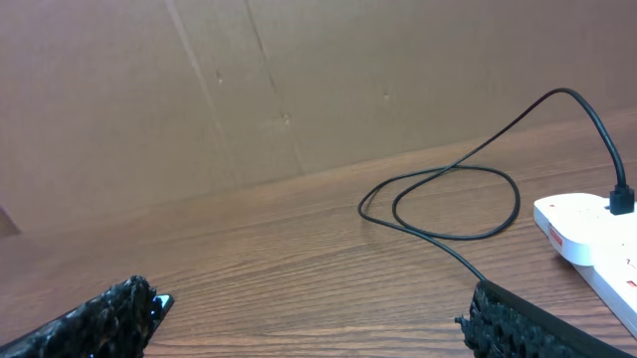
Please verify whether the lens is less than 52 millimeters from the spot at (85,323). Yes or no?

no

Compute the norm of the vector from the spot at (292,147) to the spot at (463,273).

about 400 millimeters

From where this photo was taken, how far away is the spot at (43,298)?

about 523 millimeters

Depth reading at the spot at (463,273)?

about 316 millimeters

